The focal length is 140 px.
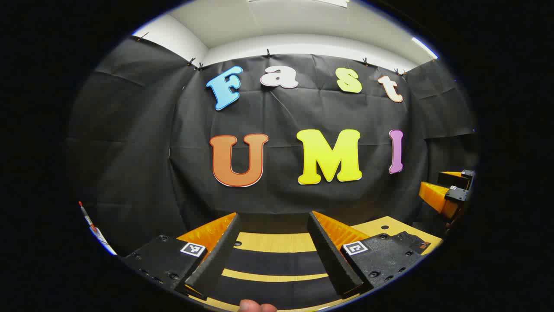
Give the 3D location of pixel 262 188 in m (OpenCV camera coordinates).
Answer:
(-0.071, 0.174, 0.681)

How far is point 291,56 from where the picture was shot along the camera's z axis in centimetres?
74.6

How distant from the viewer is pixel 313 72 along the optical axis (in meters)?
0.746

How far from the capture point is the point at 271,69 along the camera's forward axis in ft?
2.428

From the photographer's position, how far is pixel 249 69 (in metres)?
0.737

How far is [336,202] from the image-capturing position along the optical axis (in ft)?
2.163

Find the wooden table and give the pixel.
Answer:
(389,226)

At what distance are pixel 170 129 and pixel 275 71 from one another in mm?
798

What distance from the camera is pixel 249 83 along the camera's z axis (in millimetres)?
725

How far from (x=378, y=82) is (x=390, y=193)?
37.46 inches

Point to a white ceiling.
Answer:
[303,21]

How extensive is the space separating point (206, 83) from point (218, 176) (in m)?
0.698

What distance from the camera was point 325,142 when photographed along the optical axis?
687 millimetres

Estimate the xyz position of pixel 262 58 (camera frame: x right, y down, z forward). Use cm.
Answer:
(-10.0, -81.0, 74.1)

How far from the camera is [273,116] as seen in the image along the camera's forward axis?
711 millimetres

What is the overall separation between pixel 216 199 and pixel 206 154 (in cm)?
27.8
